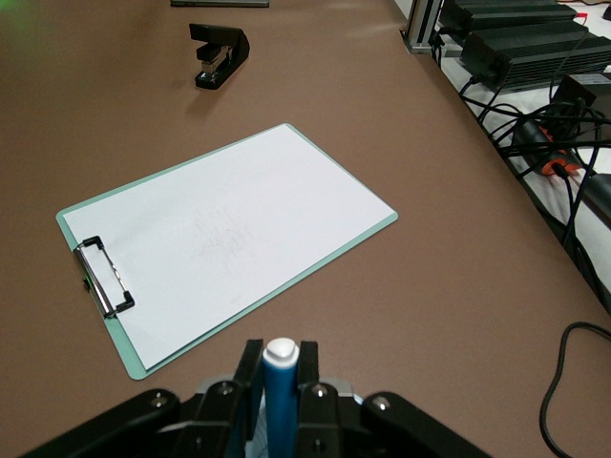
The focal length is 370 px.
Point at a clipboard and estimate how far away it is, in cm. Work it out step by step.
Location: (229, 234)
Opposite edges: (94, 300), (326, 154)
Apparent size = sqrt((326 - 94)**2 + (300 - 154)**2) = 274 px
True size ~ 31.1 cm
Depth = focal length * true size / apparent size = 370 * 31.1 / 274 = 42.0 cm
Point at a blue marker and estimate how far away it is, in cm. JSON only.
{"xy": [281, 396], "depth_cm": 14.2}
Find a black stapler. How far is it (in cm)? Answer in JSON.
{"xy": [218, 54], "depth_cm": 57.5}
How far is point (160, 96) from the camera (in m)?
0.56
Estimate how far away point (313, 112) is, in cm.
55.4
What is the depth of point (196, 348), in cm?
31.1
